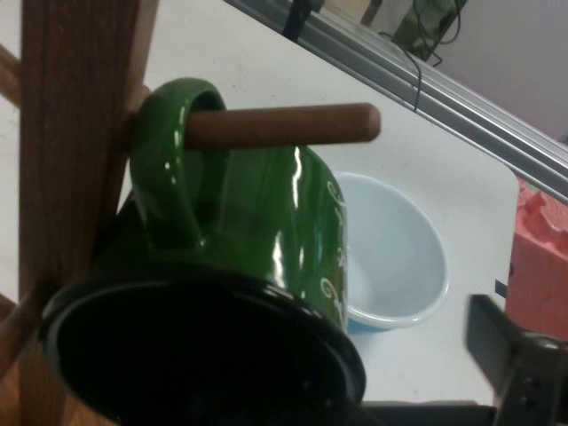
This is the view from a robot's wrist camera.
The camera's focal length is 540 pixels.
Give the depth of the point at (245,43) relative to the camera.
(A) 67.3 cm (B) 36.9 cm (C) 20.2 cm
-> A
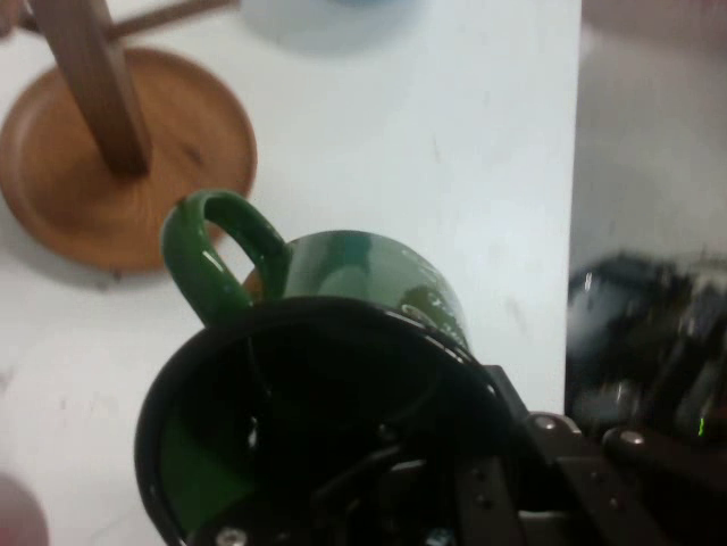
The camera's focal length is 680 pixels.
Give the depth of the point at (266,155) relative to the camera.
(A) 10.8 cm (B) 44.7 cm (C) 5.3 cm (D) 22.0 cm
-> B
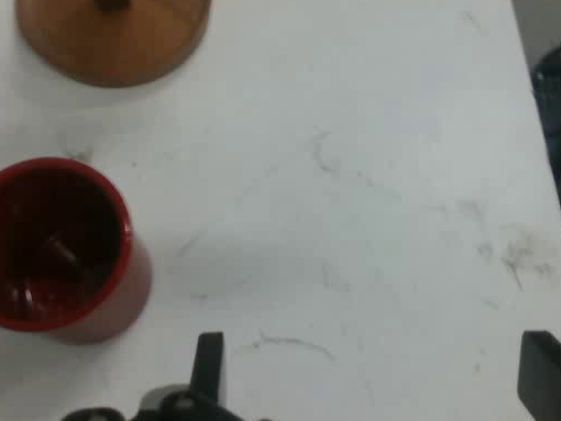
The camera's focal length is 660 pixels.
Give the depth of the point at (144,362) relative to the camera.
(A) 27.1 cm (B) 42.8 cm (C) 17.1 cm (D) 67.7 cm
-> B
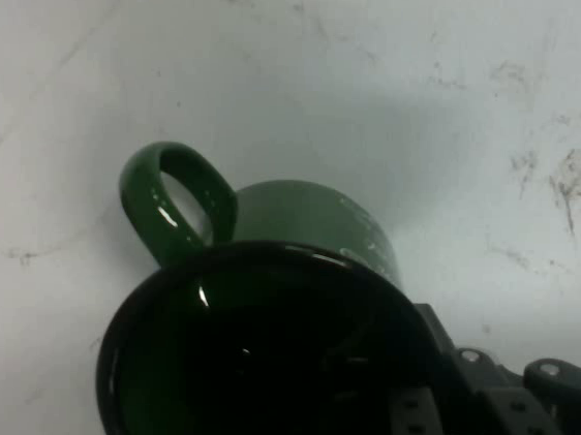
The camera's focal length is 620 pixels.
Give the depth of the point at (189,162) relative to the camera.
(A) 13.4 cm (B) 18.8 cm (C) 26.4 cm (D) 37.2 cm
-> B
